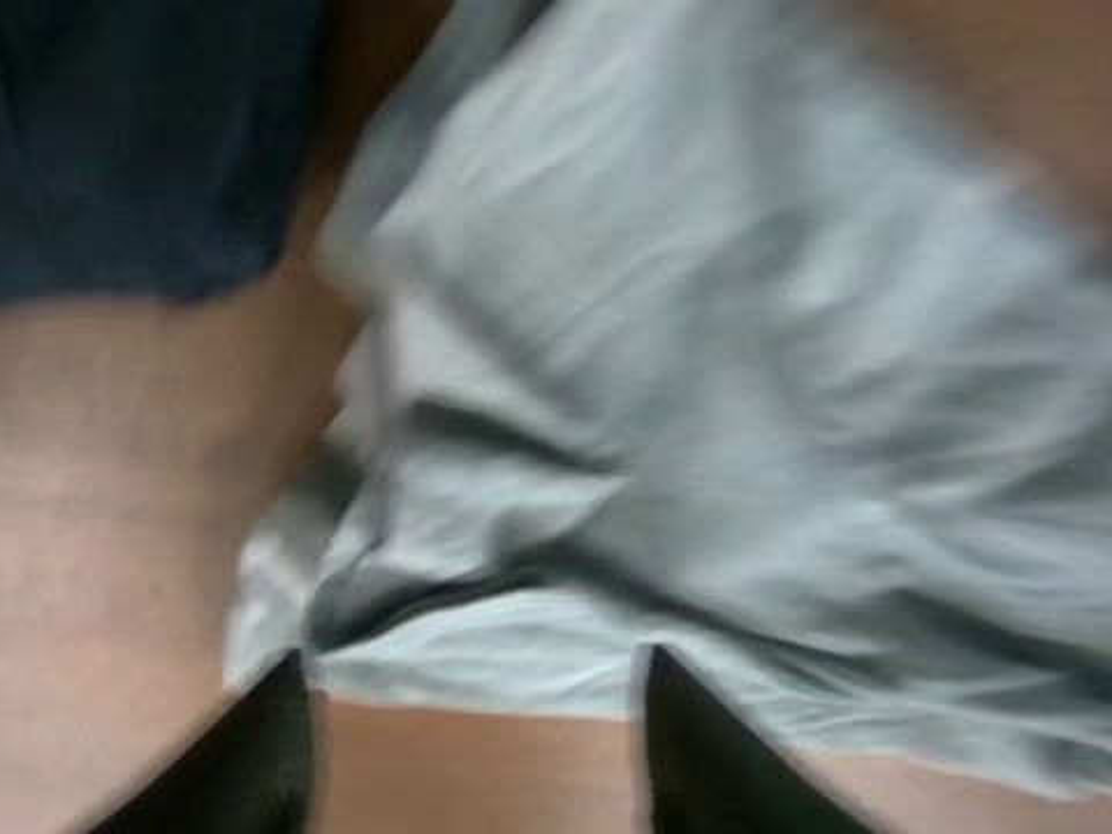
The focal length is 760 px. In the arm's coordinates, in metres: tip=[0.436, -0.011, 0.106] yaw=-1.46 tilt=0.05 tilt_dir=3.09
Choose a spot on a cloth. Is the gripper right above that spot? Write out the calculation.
Cloth: pixel (784, 420)
Spot straight below the gripper: (488, 341)
Error right in the image: about 0.082 m
Error up in the image: about -0.024 m
Image right, in the arm's axes = (cos(yaw), sin(yaw)) = (cos(-1.46), sin(-1.46)) = (0.111, -0.994)
Image up, in the arm's axes = (-sin(yaw), cos(yaw)) = (0.994, 0.111)
Move = error right * image right + error up * image up = 0.082 * (0.111, -0.994) + (-0.024) * (0.994, 0.111) = (-0.015, -0.084) m
Target = tip + move = (0.436, -0.011) + (-0.015, -0.084) = (0.421, -0.095) m
Length of the move = sqrt((-0.015)^2 + (-0.084)^2) = 0.085 m
Lined up (within 0.02 m)? 0.085 >= 0.02, so no
